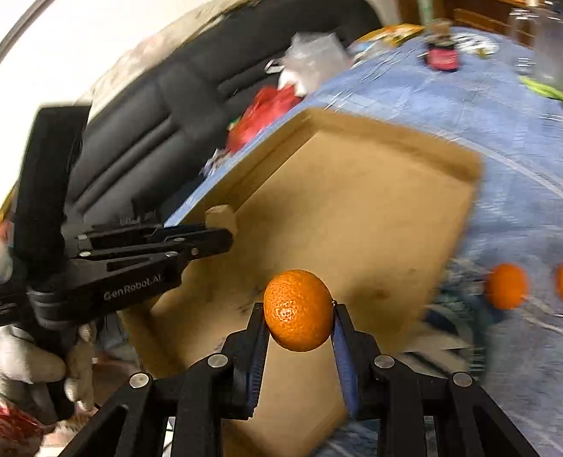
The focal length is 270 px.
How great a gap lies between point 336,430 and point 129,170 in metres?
1.110

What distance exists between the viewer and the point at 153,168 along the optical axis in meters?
0.956

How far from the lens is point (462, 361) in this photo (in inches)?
5.18

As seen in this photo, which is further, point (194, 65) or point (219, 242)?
point (194, 65)

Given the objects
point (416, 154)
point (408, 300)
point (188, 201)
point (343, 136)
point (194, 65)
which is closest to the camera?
point (408, 300)

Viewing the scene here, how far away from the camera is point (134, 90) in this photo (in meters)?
0.840

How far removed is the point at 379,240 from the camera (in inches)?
7.98

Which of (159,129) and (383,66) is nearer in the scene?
(383,66)

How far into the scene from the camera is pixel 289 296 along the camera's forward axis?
3.97 inches

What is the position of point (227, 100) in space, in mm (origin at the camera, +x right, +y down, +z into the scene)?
(-215, -504, 935)

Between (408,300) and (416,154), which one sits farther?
(416,154)

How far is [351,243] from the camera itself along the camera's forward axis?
210mm

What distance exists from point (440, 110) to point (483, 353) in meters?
0.274

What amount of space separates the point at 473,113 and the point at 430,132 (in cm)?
7.2

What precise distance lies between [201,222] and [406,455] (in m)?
0.249

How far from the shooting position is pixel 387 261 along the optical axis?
0.626 ft

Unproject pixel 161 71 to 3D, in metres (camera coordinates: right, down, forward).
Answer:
(-0.481, -0.627, 0.832)

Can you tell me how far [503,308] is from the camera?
130 mm

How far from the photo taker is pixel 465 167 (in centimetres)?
18.8

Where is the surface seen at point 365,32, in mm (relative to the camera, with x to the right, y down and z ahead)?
(361, -901, 914)

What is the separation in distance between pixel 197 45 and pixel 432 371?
1173 millimetres

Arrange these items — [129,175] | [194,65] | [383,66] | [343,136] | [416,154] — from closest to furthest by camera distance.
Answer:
[416,154] → [343,136] → [383,66] → [194,65] → [129,175]

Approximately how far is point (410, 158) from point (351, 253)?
0.391ft
